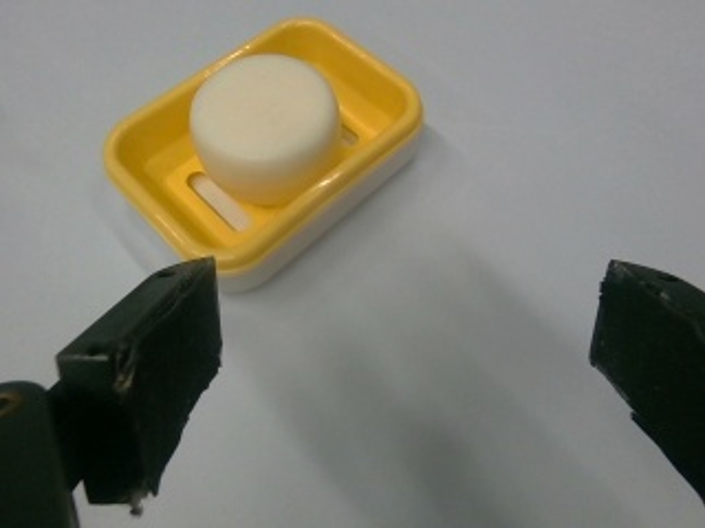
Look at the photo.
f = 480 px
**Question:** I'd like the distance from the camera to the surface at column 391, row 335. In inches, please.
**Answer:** 8.3 in

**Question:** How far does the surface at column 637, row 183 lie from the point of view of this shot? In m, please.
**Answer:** 0.246 m

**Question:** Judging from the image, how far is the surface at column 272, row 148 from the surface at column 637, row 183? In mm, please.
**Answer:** 189 mm

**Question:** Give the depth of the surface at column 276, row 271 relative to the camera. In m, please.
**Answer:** 0.206 m

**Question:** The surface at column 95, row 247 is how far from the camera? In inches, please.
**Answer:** 8.9 in

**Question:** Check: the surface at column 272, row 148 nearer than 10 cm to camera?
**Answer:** no

